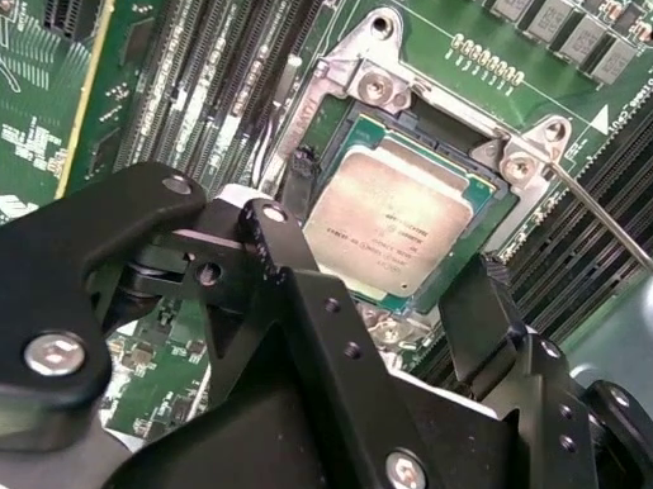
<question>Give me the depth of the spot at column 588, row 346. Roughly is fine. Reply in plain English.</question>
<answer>The spot at column 588, row 346 sits 7 inches from the camera.</answer>
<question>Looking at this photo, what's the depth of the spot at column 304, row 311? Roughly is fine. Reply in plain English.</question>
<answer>The spot at column 304, row 311 lies at roughly 3 inches from the camera.</answer>
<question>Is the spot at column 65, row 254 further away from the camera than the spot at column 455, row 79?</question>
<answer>No</answer>
